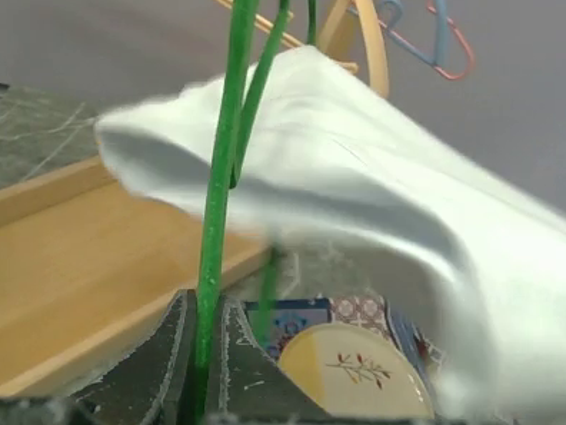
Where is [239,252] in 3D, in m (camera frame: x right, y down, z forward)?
(-0.060, 0.055, 0.759)

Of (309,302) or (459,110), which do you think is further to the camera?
(459,110)

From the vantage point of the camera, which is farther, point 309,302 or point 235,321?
point 309,302

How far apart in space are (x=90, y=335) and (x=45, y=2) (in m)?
0.465

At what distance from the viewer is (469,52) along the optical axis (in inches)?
33.11

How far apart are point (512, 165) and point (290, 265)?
0.470 m

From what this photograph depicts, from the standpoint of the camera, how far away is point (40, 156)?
767 mm

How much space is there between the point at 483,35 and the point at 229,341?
0.834 metres

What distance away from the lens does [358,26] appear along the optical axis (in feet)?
2.312

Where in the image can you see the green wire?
(233, 109)

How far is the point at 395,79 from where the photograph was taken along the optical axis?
2.943 feet

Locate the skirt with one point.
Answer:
[422, 215]

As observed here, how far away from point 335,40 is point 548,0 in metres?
0.305

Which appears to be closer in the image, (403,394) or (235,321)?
(235,321)

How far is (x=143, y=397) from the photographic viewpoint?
77mm

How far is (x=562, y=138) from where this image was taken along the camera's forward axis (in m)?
0.965

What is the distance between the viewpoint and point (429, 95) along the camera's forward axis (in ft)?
3.001

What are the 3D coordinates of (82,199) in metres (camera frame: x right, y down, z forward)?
(-0.270, -0.017, 0.734)

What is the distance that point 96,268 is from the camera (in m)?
0.674
